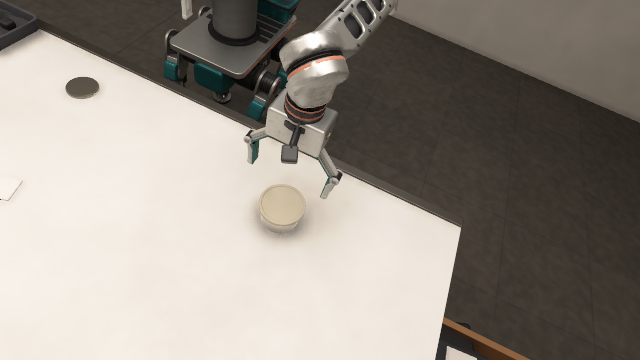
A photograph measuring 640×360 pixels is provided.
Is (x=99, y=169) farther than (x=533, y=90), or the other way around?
(x=533, y=90)

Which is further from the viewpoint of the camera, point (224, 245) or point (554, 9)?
point (554, 9)

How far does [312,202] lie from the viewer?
0.857m

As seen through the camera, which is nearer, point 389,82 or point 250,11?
point 250,11

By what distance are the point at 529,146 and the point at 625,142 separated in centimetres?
82.5

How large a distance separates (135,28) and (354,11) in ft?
6.805

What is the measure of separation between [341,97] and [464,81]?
0.959 metres

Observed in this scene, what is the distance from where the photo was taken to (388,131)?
2.073m

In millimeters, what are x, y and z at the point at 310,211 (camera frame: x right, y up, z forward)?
(-22, -73, 842)

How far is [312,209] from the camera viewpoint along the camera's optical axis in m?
0.846

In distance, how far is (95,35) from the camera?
203.8 centimetres

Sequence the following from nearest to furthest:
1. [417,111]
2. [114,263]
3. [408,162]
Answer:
[114,263]
[408,162]
[417,111]

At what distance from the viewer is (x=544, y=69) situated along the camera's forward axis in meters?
2.665

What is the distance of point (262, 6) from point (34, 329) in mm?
1301

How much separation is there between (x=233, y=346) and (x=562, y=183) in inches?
85.22

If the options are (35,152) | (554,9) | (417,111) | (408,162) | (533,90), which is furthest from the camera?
(533,90)

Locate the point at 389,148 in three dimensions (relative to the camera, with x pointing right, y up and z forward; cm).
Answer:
(38.1, 17.3, 199.7)

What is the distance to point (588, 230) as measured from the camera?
1.947m

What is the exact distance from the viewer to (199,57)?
1.284 metres

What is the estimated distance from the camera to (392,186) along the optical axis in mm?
926

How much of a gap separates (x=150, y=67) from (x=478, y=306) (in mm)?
2019

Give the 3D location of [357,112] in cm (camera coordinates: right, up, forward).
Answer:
(21.7, 39.1, 211.2)

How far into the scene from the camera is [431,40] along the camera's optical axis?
2.737 metres
